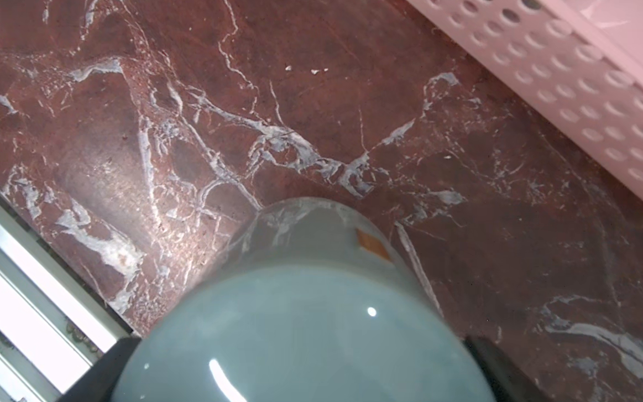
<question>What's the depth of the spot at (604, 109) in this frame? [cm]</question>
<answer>It's about 17.0 cm away.</answer>
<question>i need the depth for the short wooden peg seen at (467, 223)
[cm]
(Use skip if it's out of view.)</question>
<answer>skip</answer>
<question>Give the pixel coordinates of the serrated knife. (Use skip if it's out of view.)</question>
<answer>skip</answer>
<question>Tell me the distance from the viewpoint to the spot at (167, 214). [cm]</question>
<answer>The camera is 21.1 cm from the spot at (167, 214).</answer>
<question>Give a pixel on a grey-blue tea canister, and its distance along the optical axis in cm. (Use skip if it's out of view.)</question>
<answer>(307, 369), 7.1 cm</answer>
